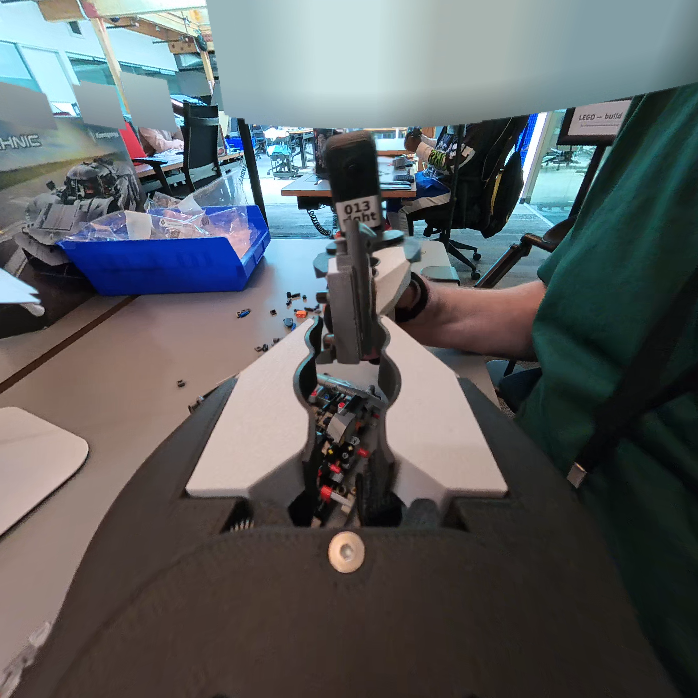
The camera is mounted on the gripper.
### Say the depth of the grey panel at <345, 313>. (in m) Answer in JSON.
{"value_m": 0.144}

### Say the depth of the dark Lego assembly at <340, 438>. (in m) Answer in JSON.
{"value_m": 0.234}

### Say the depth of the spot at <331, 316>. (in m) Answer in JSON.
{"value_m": 0.148}

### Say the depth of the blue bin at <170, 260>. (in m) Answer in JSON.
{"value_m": 0.492}

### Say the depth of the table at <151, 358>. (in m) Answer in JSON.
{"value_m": 0.392}

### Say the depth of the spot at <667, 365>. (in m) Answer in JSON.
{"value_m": 0.172}

